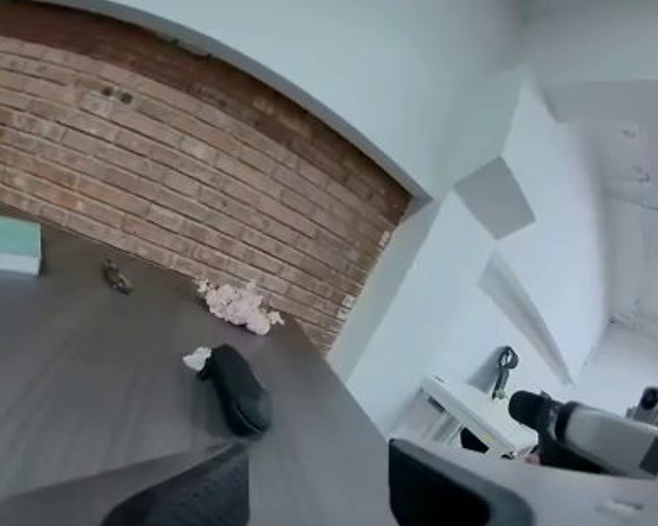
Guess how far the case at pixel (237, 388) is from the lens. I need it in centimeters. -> That's 28.2 centimeters.
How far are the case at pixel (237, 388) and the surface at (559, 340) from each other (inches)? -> It's about 121.8 inches.
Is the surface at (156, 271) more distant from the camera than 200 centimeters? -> No
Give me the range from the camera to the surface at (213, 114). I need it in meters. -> Somewhere near 0.734 meters.
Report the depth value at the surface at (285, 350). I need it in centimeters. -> Depth: 60.0 centimeters.
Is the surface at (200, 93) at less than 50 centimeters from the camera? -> No
